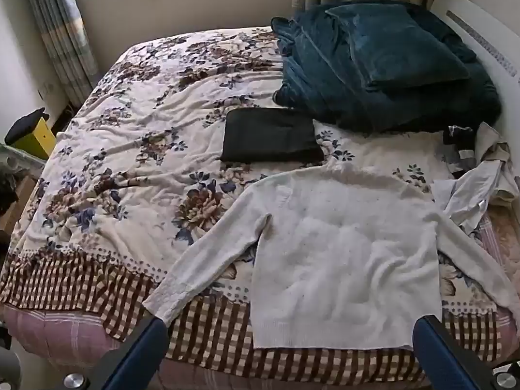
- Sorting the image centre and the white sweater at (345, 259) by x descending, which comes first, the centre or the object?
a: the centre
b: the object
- b
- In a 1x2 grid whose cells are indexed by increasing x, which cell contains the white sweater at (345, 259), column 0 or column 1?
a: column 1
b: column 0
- a
